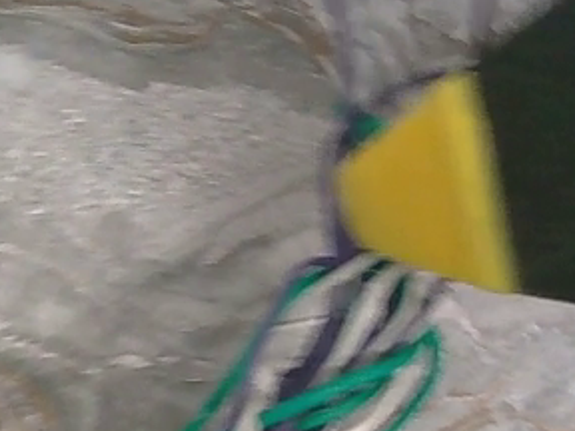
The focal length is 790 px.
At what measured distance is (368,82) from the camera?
260 millimetres

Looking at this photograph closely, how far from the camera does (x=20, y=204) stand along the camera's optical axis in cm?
19.1

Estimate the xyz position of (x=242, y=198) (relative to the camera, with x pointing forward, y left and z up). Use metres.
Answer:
(0.217, 0.013, 0.004)

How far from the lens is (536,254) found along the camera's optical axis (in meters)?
0.119

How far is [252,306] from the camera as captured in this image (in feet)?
0.656

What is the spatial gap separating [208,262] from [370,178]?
71mm

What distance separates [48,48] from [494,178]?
5.69 inches

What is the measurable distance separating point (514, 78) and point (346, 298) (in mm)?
62

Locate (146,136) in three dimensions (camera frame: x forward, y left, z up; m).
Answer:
(0.216, 0.039, 0.021)

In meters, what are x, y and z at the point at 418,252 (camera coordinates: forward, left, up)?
(0.136, -0.022, -0.007)

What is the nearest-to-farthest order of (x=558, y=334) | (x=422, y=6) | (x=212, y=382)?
(x=212, y=382) < (x=558, y=334) < (x=422, y=6)

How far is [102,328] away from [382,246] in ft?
0.242

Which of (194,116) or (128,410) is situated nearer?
(128,410)

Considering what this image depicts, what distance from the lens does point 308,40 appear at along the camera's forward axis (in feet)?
0.853

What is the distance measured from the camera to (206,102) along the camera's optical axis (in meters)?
0.231

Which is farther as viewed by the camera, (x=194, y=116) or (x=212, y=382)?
(x=194, y=116)

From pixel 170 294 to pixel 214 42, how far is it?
0.088m

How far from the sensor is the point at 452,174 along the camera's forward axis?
124 mm

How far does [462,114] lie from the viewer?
0.121m

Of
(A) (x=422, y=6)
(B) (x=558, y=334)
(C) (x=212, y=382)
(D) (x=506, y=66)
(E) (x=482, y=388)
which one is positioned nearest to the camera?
(D) (x=506, y=66)

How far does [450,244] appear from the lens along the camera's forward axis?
5.05 inches

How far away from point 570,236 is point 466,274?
0.017 m
